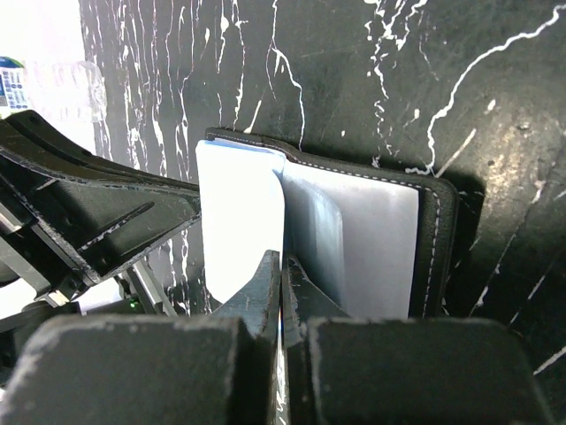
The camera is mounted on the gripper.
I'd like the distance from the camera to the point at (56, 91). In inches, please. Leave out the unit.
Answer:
15.8
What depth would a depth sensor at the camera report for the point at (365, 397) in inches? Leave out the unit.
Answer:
1.2
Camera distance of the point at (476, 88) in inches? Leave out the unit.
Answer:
3.4
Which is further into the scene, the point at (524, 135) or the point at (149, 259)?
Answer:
point at (149, 259)
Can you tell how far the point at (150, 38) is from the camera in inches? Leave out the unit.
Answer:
10.5
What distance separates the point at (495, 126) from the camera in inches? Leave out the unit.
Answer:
3.3
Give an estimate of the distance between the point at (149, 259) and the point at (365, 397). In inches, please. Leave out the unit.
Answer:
15.6
